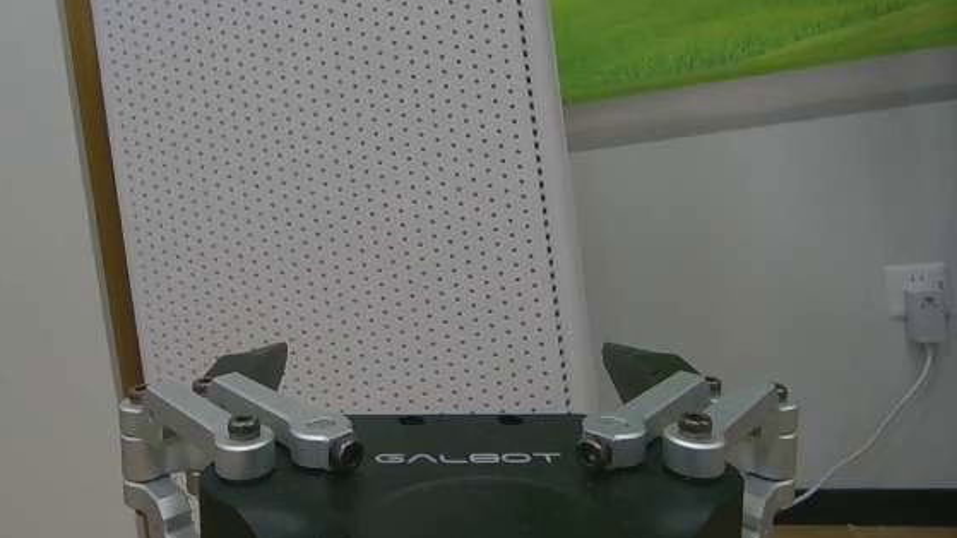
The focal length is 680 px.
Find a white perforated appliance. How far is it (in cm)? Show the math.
Location: (324, 21)
Edges: (116, 167), (558, 106)
Size in pixels = sqrt((558 - 116)**2 + (167 - 106)**2) = 446 px
True size ~ 54.0 cm
Depth = focal length * true size / size in pixels = 680 * 54.0 / 446 = 82.3 cm
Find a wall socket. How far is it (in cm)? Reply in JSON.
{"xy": [909, 276], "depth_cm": 107.6}
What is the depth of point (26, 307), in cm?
91.7
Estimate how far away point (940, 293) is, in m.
1.053
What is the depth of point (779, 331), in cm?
113.9
